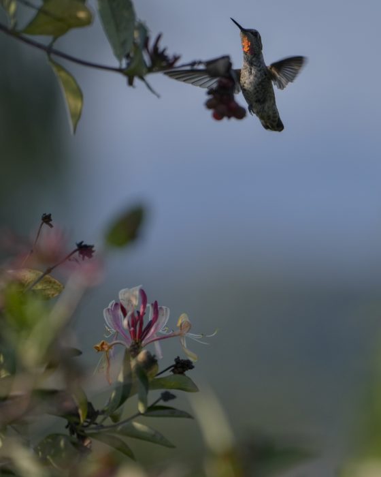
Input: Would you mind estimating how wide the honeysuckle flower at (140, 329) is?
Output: Approx. 0.073 metres
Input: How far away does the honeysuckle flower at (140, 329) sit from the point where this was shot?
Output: Approx. 0.888 metres
